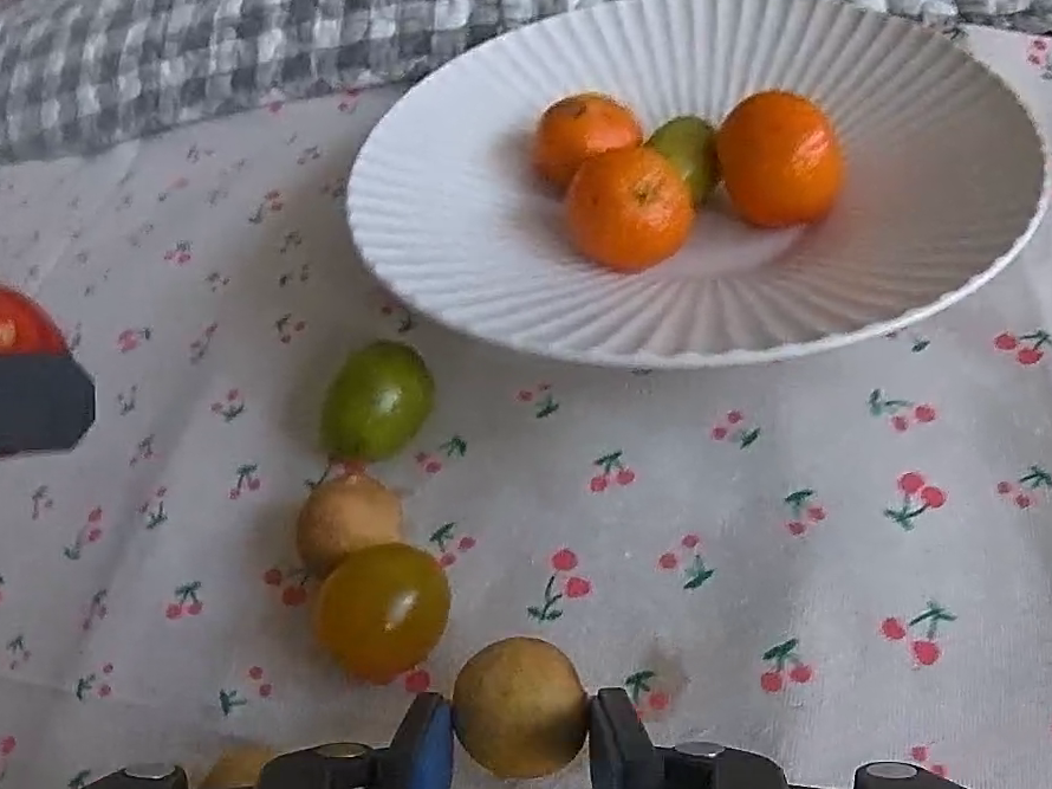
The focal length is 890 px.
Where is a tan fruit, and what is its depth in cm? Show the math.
Pixel: (521, 706)
Edge pixels: (488, 645), (552, 773)
Apparent size = √((552 − 488)² + (773 − 645)²) = 143 px
Physical size ≈ 2.3 cm
Distance from the camera = focal length × physical size ÷ apparent size = 890 × 2.3 ÷ 143 = 14.3 cm
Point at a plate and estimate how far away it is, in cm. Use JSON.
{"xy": [939, 73], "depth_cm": 25.2}
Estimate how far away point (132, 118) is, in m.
0.410
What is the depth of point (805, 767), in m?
0.166
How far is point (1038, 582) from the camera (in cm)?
17.9
